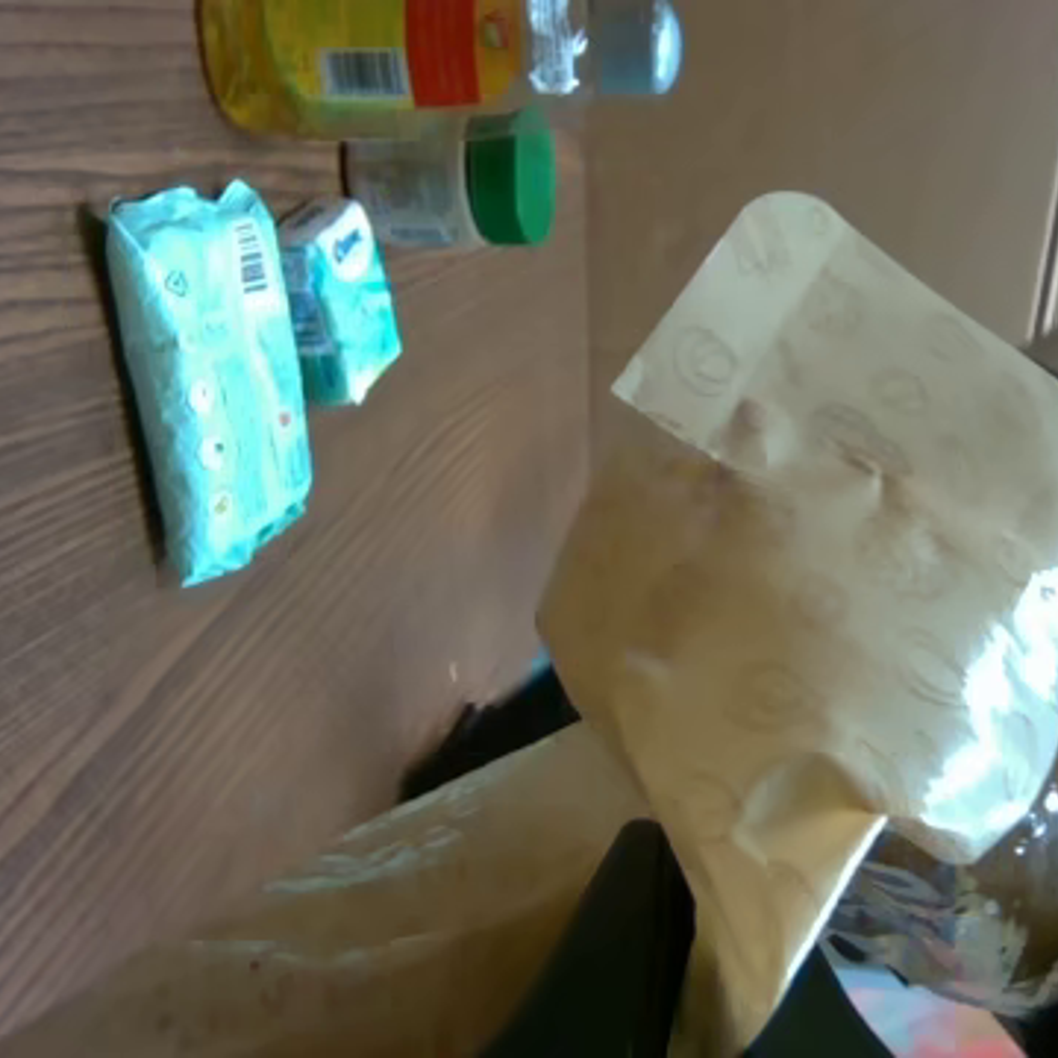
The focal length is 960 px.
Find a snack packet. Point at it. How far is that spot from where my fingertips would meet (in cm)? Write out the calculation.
Where the fingertips would meet: at (665, 869), depth ≈ 9.5 cm
Snack packet: at (192, 254), depth ≈ 30.7 cm
Forward = object depth - fingertip depth = 30.7 - 9.5 = 21.2 cm
Right of the fingertips ≈ -15.5 cm
Down from the fingertips ≈ -12.4 cm
Straight-line distance = sqrt(forward^2 + right^2 + down^2) = sqrt(21.2^2 + (-15.5)^2 + (-12.4)^2) = 29.0 cm
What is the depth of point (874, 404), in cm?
8.6
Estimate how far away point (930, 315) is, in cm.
9.1
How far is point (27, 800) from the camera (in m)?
0.280
